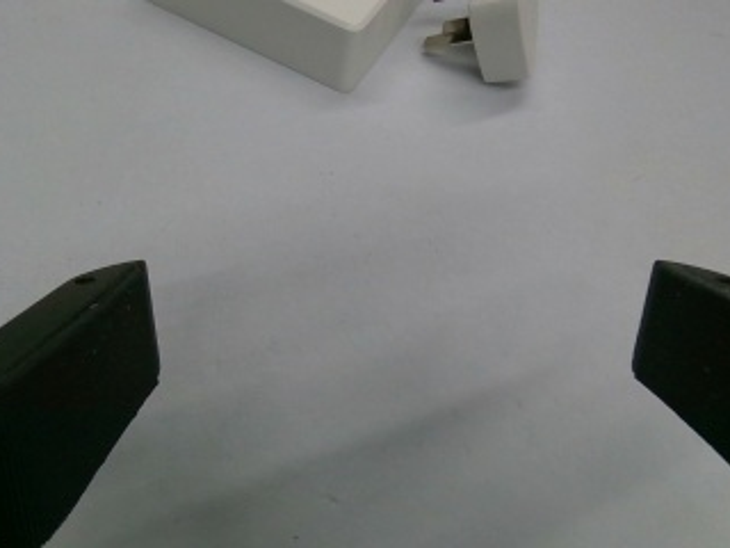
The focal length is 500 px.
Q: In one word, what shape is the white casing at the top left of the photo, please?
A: Rectangular
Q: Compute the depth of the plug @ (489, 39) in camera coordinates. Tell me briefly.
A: Close to 162 millimetres.
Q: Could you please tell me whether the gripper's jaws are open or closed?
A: They are open.
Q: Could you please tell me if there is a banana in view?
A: No, there is no banana in view.
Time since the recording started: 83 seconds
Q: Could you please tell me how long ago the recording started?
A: 83 seconds ago
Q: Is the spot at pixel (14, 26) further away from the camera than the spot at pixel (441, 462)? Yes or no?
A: yes
